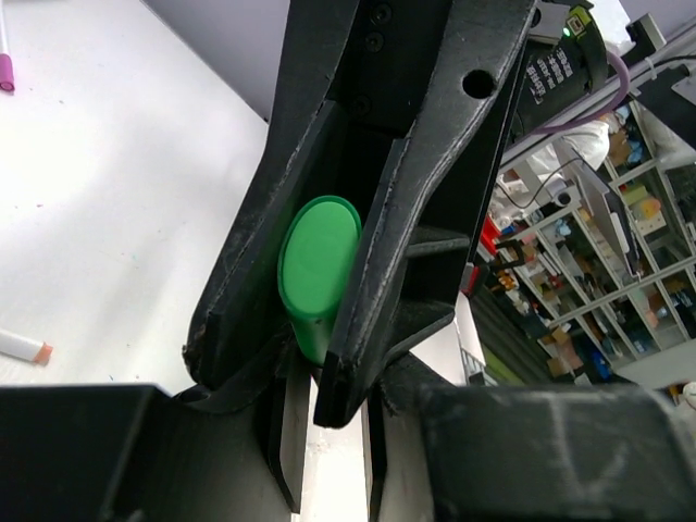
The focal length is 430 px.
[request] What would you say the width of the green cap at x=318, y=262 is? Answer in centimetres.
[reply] Probably around 1.5 centimetres.
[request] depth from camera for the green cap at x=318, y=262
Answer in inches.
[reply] Maybe 3.5 inches.
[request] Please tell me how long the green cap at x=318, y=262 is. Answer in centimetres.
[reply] around 3.0 centimetres
